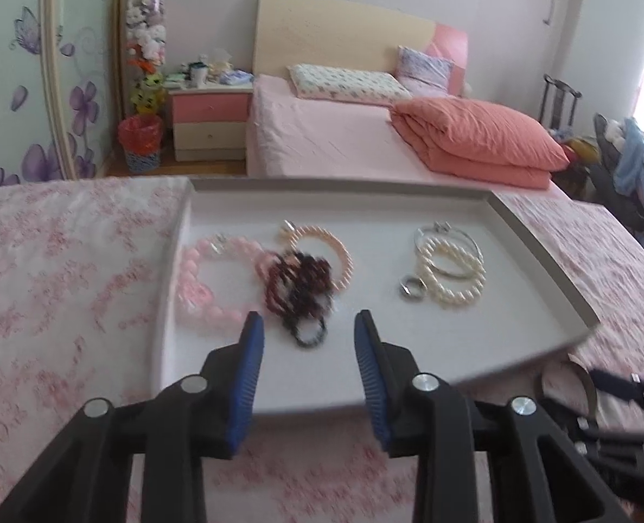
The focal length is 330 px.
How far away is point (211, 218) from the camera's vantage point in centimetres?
28.3

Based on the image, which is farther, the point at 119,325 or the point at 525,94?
the point at 525,94

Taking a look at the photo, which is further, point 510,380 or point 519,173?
point 519,173

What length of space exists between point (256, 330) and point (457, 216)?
308 mm

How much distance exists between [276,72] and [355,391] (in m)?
2.073

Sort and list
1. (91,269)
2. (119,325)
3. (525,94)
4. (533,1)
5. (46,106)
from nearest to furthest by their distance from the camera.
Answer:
(119,325) → (91,269) → (46,106) → (533,1) → (525,94)

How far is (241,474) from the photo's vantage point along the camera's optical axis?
14.2 cm

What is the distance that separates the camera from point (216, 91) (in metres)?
1.582

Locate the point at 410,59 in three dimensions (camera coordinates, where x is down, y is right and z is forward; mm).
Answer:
(-1292, 588, 1823)

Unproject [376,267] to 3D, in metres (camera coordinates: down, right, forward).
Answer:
(0.005, 0.045, 0.272)

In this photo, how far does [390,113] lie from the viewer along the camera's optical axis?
148.1 centimetres

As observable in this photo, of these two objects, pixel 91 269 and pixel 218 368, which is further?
pixel 91 269

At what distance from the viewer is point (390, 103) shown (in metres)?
1.675

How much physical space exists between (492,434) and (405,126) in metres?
1.506

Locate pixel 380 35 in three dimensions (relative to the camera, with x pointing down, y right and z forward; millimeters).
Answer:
(-1451, 396, 1777)

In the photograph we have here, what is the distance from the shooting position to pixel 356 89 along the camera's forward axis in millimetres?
1595

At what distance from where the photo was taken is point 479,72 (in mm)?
2137

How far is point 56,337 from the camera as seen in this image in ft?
0.556

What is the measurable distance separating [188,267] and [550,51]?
3.433m

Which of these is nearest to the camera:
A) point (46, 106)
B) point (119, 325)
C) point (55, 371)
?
point (55, 371)

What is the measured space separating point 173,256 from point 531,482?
8.90 inches

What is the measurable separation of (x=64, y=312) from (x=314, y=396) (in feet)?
0.605

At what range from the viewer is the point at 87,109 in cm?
126.1
